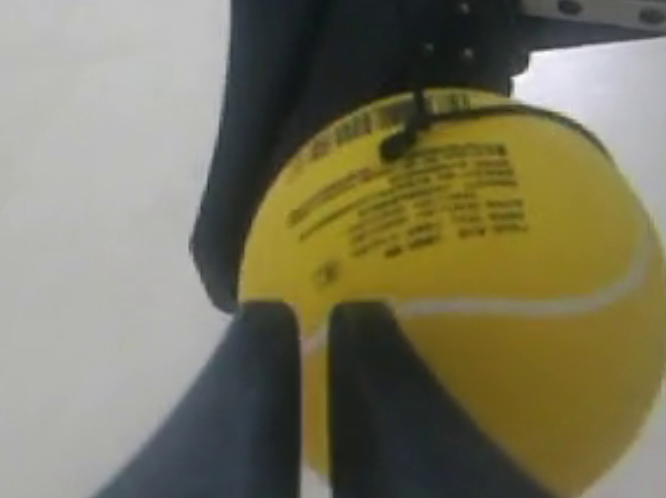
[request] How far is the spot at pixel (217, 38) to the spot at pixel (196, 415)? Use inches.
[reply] 21.8in
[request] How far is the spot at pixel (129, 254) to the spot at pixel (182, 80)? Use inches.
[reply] 5.3in
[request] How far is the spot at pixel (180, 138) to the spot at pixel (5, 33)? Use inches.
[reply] 6.7in
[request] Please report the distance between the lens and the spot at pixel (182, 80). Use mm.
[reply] 598mm
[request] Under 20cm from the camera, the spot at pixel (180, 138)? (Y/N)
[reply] N
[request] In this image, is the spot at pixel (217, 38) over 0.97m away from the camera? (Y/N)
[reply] N
